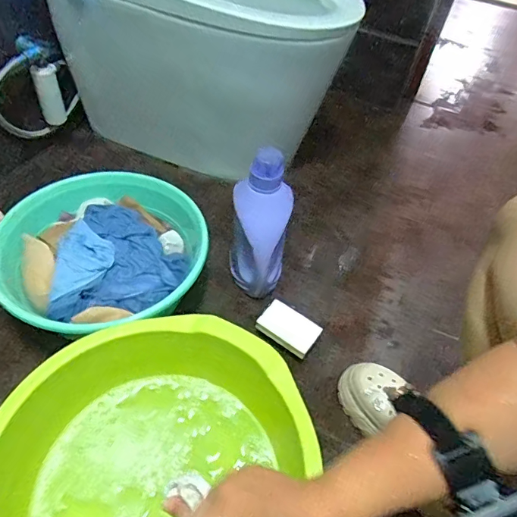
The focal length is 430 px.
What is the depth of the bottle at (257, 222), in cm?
81.9
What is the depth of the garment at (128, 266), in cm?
84.4
